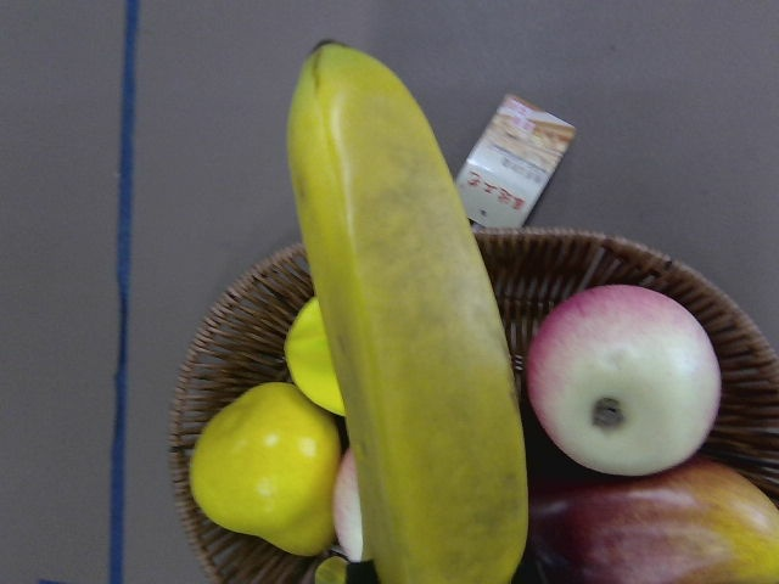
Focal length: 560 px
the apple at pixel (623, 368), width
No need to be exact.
3 inches.
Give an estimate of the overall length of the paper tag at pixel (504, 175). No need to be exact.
3 inches.
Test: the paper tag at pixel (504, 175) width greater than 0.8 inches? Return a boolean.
True
